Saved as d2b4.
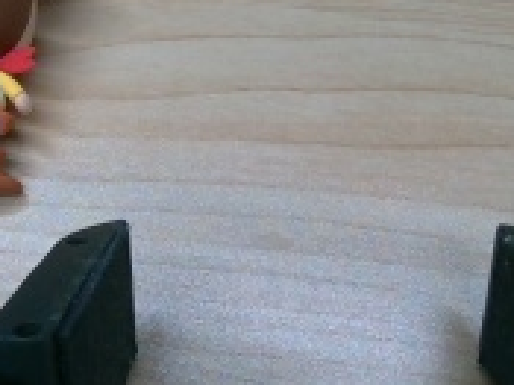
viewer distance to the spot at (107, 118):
133 millimeters.
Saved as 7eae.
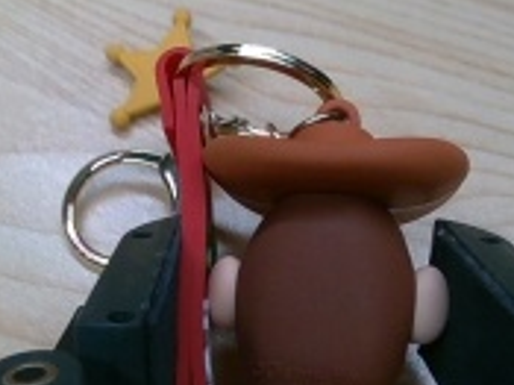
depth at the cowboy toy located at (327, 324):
81 millimeters.
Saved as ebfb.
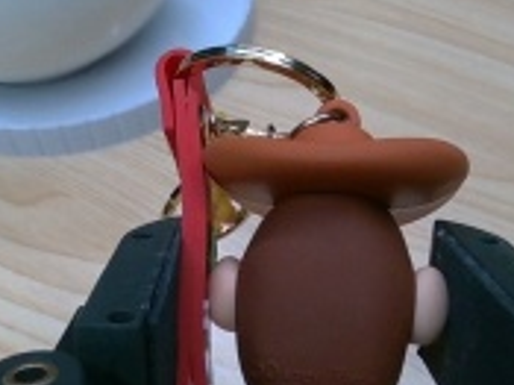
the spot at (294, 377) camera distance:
83 millimeters.
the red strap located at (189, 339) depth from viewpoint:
93 millimeters.
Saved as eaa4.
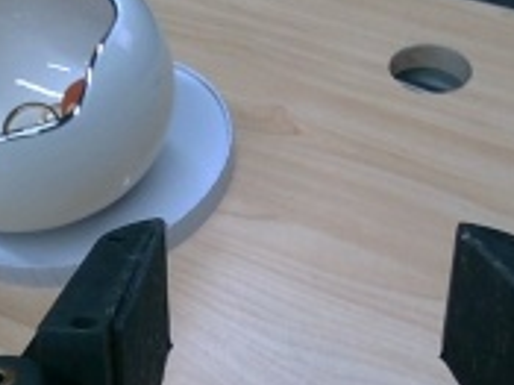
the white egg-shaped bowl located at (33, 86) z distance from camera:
334 millimeters.
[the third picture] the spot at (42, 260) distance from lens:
219 millimeters.
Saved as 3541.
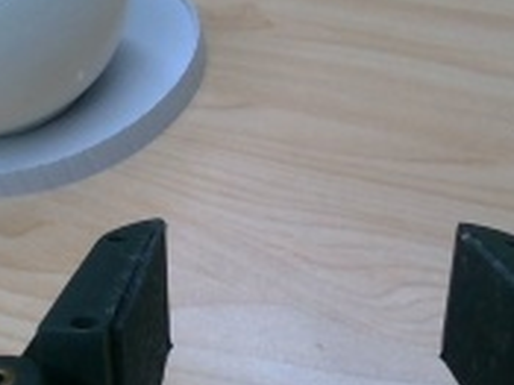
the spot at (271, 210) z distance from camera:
261 millimeters.
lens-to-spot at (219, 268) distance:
245 millimeters.
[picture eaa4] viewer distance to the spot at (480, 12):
437 millimeters.
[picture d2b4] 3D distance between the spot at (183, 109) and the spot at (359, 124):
37 millimeters.
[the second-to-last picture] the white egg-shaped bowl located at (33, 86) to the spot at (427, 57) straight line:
243 millimeters.
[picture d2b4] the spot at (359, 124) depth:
133 millimeters.
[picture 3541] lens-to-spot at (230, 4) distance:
368 millimeters.
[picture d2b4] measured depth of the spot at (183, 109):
135 millimeters.
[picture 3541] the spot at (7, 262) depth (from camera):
261 millimeters.
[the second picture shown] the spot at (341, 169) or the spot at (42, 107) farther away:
The spot at (42, 107).
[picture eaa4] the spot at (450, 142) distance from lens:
351 millimeters.
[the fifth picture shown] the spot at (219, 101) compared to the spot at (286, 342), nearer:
The spot at (286, 342).
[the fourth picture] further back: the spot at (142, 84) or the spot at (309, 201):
The spot at (309, 201).
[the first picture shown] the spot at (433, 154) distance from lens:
129 millimeters.
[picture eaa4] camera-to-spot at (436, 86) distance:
406 millimeters.
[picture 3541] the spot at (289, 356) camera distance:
216 millimeters.
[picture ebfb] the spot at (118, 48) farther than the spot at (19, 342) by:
67 millimeters.
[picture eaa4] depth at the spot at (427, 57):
420 millimeters.
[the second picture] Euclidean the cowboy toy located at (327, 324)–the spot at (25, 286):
62 millimeters.
